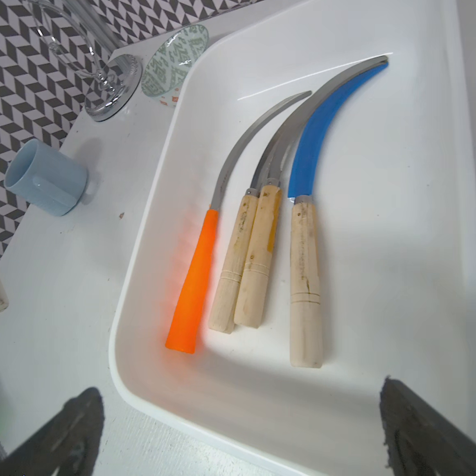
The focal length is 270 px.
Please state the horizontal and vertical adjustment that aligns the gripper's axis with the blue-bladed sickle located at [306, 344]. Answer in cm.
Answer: right: 6.0 and down: 6.4
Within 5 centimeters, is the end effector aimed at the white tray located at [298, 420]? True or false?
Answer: false
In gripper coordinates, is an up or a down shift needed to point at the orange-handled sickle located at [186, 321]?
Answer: down
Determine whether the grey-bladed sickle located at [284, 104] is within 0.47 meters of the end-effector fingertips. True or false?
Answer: true
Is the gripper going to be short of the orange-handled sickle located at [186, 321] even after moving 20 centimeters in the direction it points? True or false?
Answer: false
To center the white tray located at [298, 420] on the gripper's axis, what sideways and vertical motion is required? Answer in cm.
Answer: right: 5.2 and down: 10.1
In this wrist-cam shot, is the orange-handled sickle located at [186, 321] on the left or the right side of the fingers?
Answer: left
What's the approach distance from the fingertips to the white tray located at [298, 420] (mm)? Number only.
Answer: 55
